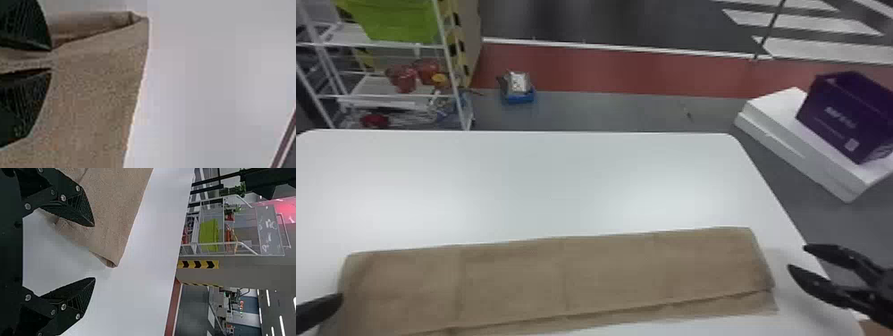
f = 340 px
Depth estimate for the towel at (84, 110), please. No need to be exact. Tell me briefly. The distance from the camera to the towel at (84, 110) is 12 inches.
i need the depth for point (235, 130)
No need to be exact. Tell me briefly. The distance from the camera to point (235, 130) is 20 inches.
Estimate how far from the lens point (143, 154) is. No need to be exact. Tell me briefly. Point (143, 154) lies at roughly 16 inches from the camera.
For my depth test, please say which of point (239, 0) and point (152, 5) is the farther object. Tell me briefly. Between point (239, 0) and point (152, 5), the more distant from the lens is point (239, 0).
